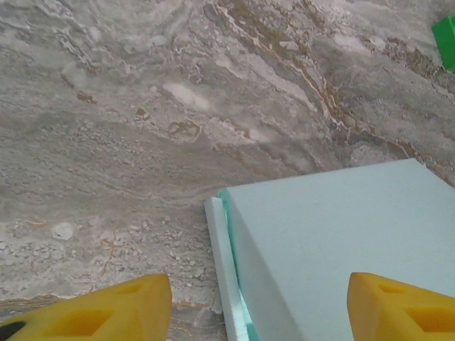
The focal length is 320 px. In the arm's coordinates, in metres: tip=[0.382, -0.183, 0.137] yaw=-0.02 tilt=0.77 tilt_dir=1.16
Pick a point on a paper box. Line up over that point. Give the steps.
Paper box: at (356, 230)
Going straight down, the gripper lands at: (194, 271)
Error right in the image ≈ 0.070 m
Error up in the image ≈ 0.023 m
Image right, in the arm's axes = (cos(yaw), sin(yaw)) = (cos(-0.02), sin(-0.02)) = (1.000, -0.020)
Image up, in the arm's axes = (-sin(yaw), cos(yaw)) = (0.020, 1.000)
Move = error right × image right + error up × image up = 0.070 × (1.000, -0.020) + 0.023 × (0.020, 1.000) = (0.070, 0.022) m
Target = tip + move = (0.382, -0.183) + (0.070, 0.022) = (0.452, -0.161) m
Length of the move = √(0.070² + 0.022²) = 0.073 m
Lined up to begin with (within 0.02 m)? 0.073 ≥ 0.02, so no
